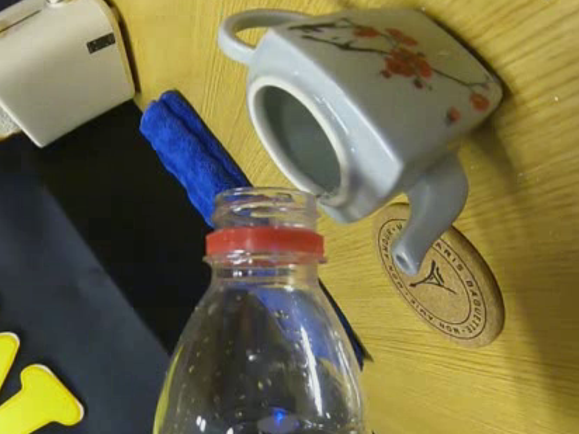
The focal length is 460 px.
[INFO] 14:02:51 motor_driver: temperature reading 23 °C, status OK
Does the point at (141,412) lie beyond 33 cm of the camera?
Yes
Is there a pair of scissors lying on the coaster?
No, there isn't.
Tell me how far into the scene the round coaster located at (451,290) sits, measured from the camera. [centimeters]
Estimated at 24.4 cm.
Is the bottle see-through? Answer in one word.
Yes
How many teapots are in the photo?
There is one teapot.
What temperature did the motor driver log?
The motor driver logged a temperature of 23 °C.
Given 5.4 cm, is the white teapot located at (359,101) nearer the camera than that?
No
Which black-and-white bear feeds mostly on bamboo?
The giant panda
